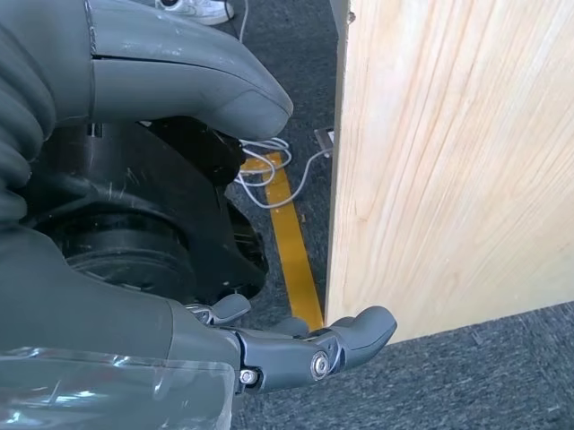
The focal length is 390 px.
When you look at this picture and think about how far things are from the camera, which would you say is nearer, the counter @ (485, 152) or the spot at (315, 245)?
counter @ (485, 152)
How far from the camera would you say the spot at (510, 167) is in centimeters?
35.2
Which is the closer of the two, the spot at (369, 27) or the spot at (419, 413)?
spot at (369, 27)
